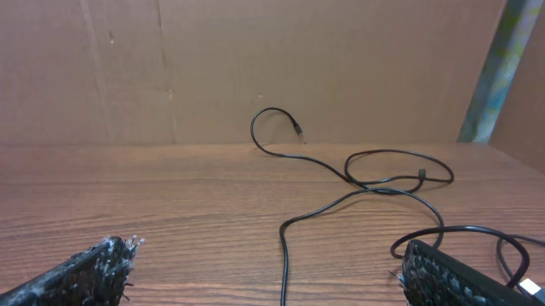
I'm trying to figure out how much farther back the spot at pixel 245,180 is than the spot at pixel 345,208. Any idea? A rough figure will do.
That's about 7 cm.
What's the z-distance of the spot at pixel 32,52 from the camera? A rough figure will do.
Looks like 55 cm.
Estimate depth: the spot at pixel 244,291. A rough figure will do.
29 cm or so.
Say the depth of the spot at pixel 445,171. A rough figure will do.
The camera is 53 cm from the spot at pixel 445,171.
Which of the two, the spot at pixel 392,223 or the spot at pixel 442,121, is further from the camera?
Farther: the spot at pixel 442,121
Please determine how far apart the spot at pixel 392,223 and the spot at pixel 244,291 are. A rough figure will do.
approx 23 cm
